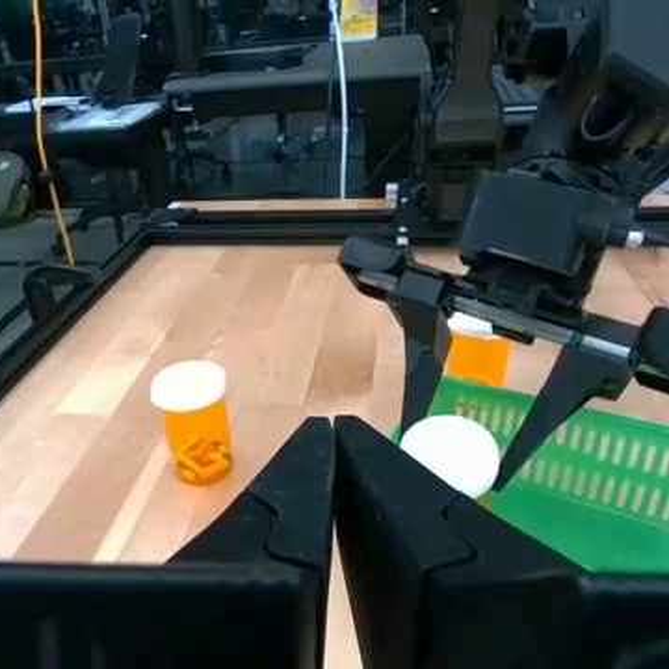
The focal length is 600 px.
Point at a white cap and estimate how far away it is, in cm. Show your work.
Position in the image: (450, 445)
Endpoints: (417, 423), (496, 475)
Size in pixels = √((496 - 417)² + (475 - 423)²) = 95 px
Physical size ≈ 4.4 cm
Distance from the camera = focal length × physical size / size in pixels = 600 × 4.4 / 95 = 27.8 cm
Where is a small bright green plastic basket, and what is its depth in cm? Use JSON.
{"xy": [629, 491], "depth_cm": 32.2}
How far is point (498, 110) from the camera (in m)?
0.583
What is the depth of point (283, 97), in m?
1.026
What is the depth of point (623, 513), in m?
0.326
